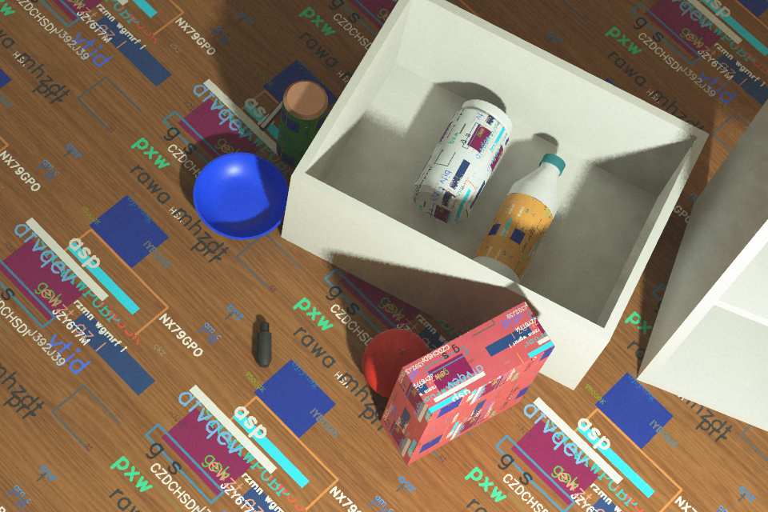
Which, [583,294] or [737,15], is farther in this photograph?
[737,15]

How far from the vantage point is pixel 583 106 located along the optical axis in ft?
6.46

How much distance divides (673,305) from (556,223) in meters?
0.20

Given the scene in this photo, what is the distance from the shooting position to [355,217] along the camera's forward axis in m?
1.83

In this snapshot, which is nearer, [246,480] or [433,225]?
[246,480]

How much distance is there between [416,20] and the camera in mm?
1987

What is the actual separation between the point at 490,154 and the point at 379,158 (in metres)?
0.14

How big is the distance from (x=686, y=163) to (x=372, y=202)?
0.39m

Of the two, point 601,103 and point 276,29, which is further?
point 276,29

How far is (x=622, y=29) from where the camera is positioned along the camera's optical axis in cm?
216.1

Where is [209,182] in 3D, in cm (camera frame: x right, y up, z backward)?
(-21.4, 8.9, -198.1)

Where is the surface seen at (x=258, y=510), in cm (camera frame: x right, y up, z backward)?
(-14.3, -28.9, -184.1)

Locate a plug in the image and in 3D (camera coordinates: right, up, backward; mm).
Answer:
[264, 346], at (-140, -106, -1902)

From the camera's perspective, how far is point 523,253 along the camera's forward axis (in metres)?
1.95

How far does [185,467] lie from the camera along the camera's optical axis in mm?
1850

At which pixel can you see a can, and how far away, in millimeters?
[300, 120], 1902 millimeters

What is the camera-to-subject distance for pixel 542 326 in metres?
1.84

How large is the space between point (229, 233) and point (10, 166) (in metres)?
0.28

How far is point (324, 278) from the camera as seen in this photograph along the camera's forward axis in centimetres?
196.5
